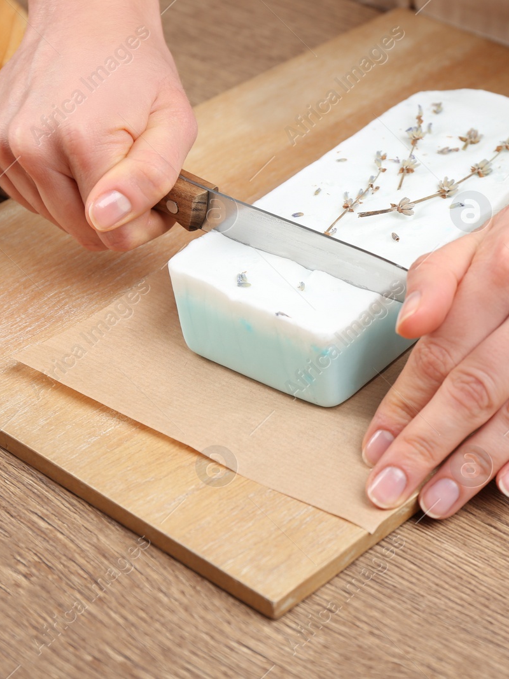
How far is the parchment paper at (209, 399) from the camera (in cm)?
113.5
